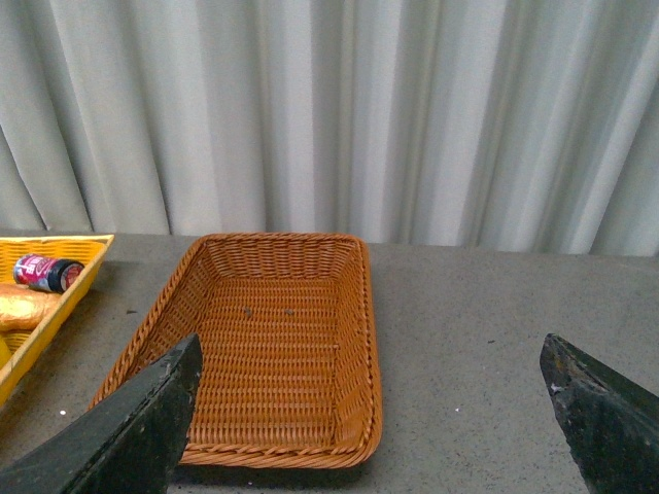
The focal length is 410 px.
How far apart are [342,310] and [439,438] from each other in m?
0.187

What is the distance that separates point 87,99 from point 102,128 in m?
0.044

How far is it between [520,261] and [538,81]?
28.0 centimetres

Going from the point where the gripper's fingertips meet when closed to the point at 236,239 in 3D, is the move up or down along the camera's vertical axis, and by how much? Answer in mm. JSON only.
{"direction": "up", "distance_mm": 41}

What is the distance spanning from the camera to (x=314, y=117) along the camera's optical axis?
620 millimetres

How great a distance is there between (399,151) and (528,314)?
31.2 centimetres

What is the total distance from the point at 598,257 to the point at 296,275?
1.686 ft

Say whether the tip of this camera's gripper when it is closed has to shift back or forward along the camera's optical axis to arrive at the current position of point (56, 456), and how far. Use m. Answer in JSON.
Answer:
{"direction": "back", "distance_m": 0.038}

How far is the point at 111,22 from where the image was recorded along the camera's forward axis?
557mm

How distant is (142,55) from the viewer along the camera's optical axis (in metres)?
0.601

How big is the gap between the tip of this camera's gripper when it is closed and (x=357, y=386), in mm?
303

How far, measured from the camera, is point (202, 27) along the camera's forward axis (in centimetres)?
54.5

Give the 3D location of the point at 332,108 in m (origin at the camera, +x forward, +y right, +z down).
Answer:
(0.641, 0.003, -0.225)

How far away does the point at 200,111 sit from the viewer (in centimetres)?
61.3

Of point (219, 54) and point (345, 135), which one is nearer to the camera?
point (219, 54)

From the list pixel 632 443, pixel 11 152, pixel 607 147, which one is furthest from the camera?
pixel 11 152

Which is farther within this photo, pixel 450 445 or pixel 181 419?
pixel 450 445

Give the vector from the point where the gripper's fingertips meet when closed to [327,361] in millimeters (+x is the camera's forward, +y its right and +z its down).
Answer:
(354, -10, 99)

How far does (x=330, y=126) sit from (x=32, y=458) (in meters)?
0.634

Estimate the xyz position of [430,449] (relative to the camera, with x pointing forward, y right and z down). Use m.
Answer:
(0.380, 0.094, 0.184)

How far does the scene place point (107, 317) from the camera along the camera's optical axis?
54.4cm

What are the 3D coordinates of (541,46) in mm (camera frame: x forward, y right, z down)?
(575, 299, -291)

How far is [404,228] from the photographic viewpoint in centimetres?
74.9

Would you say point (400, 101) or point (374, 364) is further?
point (400, 101)

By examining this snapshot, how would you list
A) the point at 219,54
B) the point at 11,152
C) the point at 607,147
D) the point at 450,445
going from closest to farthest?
1. the point at 450,445
2. the point at 219,54
3. the point at 607,147
4. the point at 11,152

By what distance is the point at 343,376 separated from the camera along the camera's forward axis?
1.384ft

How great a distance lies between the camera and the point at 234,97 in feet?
1.987
